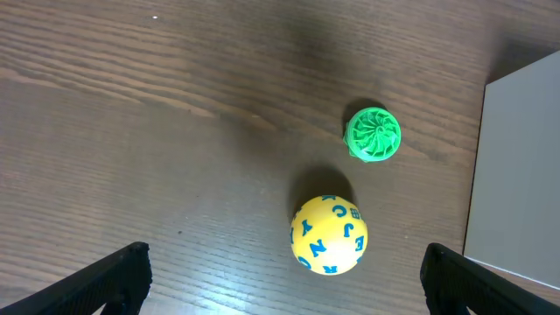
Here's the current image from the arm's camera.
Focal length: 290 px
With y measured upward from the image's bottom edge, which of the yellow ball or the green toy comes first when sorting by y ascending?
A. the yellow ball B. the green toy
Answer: A. the yellow ball
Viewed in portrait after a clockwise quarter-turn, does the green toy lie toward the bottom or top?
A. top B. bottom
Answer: B. bottom
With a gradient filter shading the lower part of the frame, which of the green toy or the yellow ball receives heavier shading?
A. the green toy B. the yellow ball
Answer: B. the yellow ball
